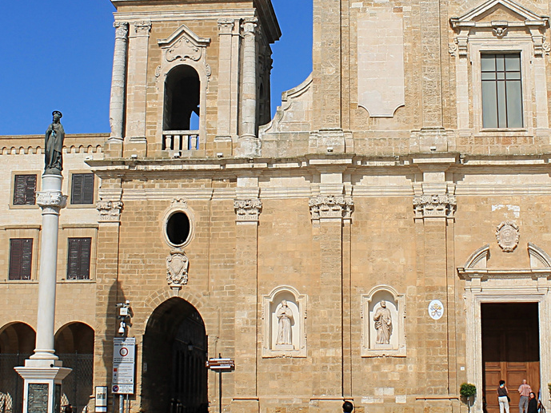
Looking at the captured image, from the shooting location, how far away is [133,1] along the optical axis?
31344mm

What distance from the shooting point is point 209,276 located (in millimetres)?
29748

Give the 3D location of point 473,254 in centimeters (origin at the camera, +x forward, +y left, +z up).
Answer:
(2877, -572, -139)

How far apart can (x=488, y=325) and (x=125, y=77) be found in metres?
13.4

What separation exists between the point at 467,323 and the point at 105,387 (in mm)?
10616

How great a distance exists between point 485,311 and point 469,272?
1377 mm

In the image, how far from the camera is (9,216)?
1578 inches

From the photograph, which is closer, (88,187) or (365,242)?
(365,242)

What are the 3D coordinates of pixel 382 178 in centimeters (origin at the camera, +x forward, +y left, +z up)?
(2943, -317, 83)

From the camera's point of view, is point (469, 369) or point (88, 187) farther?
point (88, 187)

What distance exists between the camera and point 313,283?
95.5 feet

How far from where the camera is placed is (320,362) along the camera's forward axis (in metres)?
28.5

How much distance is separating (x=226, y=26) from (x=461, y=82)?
293 inches

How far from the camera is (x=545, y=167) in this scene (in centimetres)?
2893

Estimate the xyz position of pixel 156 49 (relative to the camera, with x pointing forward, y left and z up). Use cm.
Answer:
(3121, 370, 491)

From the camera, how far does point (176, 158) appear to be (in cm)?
3021

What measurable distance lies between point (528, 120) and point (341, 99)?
5.64 metres

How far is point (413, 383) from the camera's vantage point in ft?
92.2

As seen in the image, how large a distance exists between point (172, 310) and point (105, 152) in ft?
17.6

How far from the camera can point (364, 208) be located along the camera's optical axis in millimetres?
29381
